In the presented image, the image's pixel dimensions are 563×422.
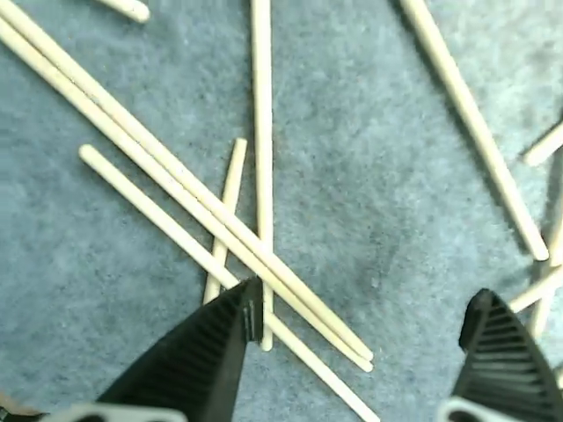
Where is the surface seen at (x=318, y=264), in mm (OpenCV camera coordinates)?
(12, 22, 169)

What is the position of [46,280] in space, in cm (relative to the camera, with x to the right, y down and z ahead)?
(-10.4, 2.9, 16.9)

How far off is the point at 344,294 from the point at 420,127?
7.8cm

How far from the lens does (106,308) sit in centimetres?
17.6

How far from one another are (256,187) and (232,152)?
1.6cm

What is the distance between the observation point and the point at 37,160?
146mm

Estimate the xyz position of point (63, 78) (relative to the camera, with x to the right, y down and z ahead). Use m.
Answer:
(-0.075, -0.044, 0.132)

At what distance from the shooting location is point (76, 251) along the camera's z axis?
16.3 cm

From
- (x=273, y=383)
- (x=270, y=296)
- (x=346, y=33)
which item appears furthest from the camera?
(x=273, y=383)

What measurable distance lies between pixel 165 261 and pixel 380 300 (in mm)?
95

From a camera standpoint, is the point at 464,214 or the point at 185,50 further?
the point at 464,214

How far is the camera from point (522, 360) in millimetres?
86

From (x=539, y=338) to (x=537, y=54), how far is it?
0.428ft

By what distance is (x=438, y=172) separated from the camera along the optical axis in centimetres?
15.2

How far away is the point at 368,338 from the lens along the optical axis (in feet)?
0.614

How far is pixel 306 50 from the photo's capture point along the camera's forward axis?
13.2 centimetres

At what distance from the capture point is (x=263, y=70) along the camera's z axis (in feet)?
0.433

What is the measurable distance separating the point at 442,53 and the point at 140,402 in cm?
13.2

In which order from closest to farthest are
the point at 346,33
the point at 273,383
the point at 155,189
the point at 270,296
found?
the point at 346,33 < the point at 155,189 < the point at 270,296 < the point at 273,383

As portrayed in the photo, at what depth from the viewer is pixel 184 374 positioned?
0.086 metres

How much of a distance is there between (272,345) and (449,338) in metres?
0.084

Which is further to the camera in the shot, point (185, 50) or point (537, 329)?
point (537, 329)
